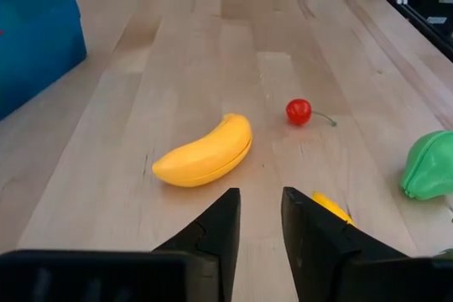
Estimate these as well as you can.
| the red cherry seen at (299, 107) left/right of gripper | right |
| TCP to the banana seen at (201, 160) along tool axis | 94mm |
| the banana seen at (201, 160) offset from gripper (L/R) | 34mm to the left |
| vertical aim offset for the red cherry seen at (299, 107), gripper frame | 7mm up |
